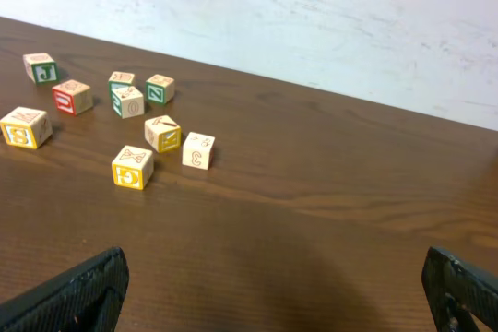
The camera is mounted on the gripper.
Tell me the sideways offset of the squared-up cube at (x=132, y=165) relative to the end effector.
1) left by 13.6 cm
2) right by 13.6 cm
1)
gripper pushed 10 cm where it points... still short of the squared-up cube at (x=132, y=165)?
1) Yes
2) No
1)
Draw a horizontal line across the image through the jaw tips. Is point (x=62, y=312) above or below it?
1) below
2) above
1)
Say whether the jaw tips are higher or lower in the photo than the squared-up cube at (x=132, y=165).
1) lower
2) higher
1)
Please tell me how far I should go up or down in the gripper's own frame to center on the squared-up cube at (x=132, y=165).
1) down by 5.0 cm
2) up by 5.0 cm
1)
